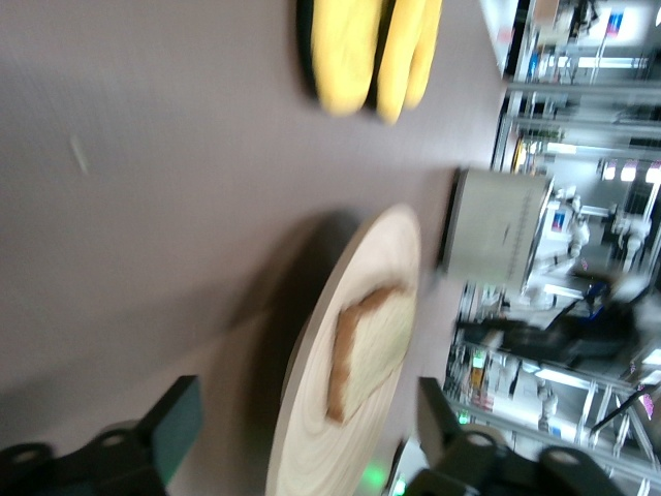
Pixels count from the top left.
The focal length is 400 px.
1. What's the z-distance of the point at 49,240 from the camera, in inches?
Maybe 5.3 inches.
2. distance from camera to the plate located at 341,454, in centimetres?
Approximately 42.6 centimetres.
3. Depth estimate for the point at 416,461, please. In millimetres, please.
Estimated at 929 millimetres.
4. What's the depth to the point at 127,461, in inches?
Estimated at 3.9 inches.
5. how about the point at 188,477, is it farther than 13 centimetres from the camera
yes
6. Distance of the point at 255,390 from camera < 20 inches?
yes
